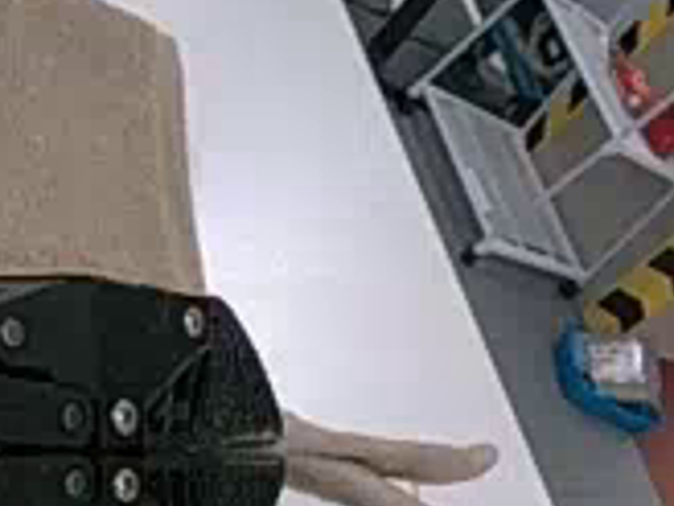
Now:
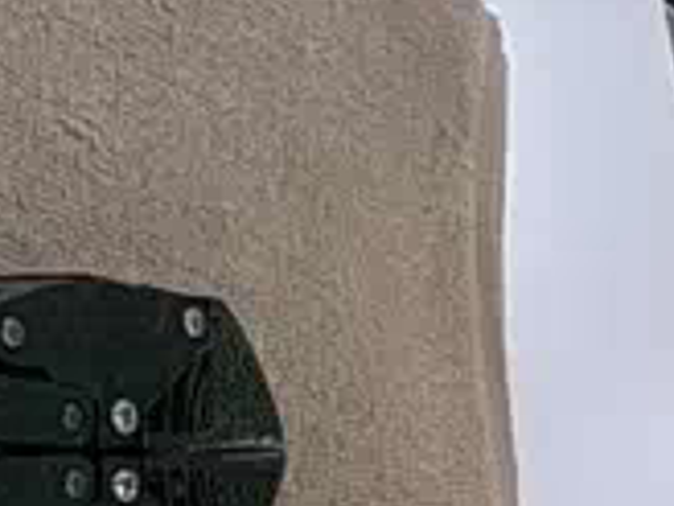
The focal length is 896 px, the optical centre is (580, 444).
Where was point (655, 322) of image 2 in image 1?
[393, 303]
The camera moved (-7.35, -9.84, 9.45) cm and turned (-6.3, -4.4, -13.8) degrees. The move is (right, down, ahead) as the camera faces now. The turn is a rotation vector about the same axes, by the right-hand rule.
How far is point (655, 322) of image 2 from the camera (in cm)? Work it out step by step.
Same point in image 1: (393, 303)
Lens distortion: small
With the camera's turn undone = (393, 303) rotated by (6.3, 4.4, 13.8) degrees = (511, 170)
Parallax in y = 170 - 322 = -152 px
Pixels from centre = 170 - 444 = -274 px
Depth = (focal length * move down - pixels from centre * move ahead) / parallax = (896 * (-9.84) - (-274) * 9.45) / (-152) = (-8816.64 - (-2589.3)) / (-152) = -6227.34 / (-152) = 41.0 cm
